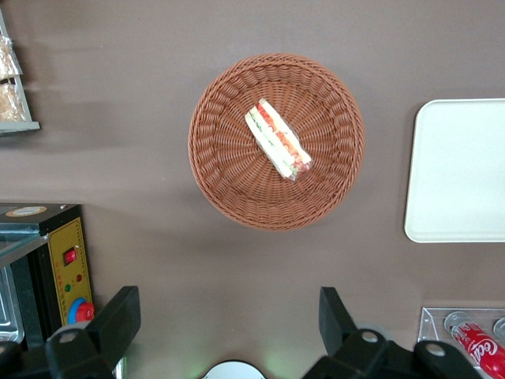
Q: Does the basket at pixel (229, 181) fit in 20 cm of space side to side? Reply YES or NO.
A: NO.
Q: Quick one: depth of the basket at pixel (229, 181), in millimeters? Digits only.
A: 572
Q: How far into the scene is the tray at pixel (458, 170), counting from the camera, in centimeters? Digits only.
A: 56.0
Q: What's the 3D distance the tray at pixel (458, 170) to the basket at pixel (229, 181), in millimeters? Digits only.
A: 423
